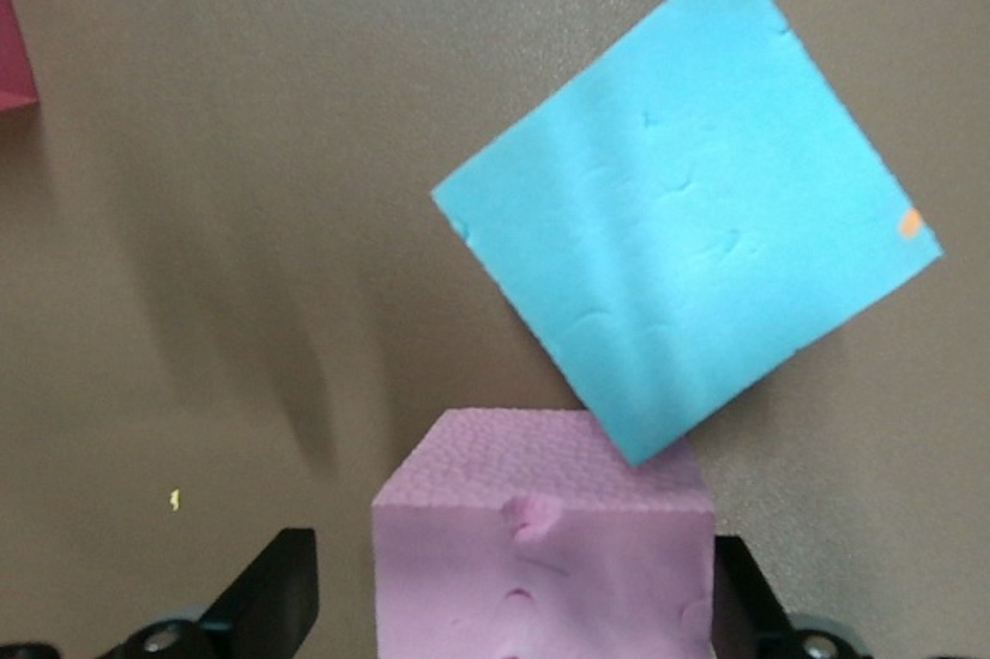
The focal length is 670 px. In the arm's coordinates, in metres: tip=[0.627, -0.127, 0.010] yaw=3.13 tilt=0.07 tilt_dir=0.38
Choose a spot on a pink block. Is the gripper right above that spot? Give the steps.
Pink block: pixel (541, 584)
Going straight down, the gripper lands at: (512, 569)
Error right in the image ≈ 0.012 m
Error up in the image ≈ 0.023 m, ignoring height (the point only appears below the landing spot because of the viewpoint)
Image right, in the arm's axes = (cos(yaw), sin(yaw)) = (cos(3.13), sin(3.13)) = (-1.000, 0.012)
Image up, in the arm's axes = (-sin(yaw), cos(yaw)) = (-0.012, -1.000)
Move = error right · image right + error up · image up = 0.012 · (-1.000, 0.012) + 0.023 · (-0.012, -1.000) = (-0.012, -0.023) m
New position = tip + move = (0.627, -0.127) + (-0.012, -0.023) = (0.615, -0.150) m
Distance to move = √((-0.012)² + (-0.023)²) = 0.026 m
Lined up (within 0.02 m)? 0.026 ≥ 0.02, so no
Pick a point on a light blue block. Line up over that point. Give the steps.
Light blue block: pixel (688, 268)
Going straight down, the gripper lands at: (512, 569)
Error right in the image ≈ 0.037 m
Error up in the image ≈ 0.075 m
Image right, in the arm's axes = (cos(yaw), sin(yaw)) = (cos(3.13), sin(3.13)) = (-1.000, 0.012)
Image up, in the arm's axes = (-sin(yaw), cos(yaw)) = (-0.012, -1.000)
Move = error right · image right + error up · image up = 0.037 · (-1.000, 0.012) + 0.075 · (-0.012, -1.000) = (-0.038, -0.075) m
New position = tip + move = (0.627, -0.127) + (-0.038, -0.075) = (0.589, -0.202) m
Distance to move = √((-0.038)² + (-0.075)²) = 0.084 m
Lined up before the move (within 0.02 m)? 0.084 ≥ 0.02, so no
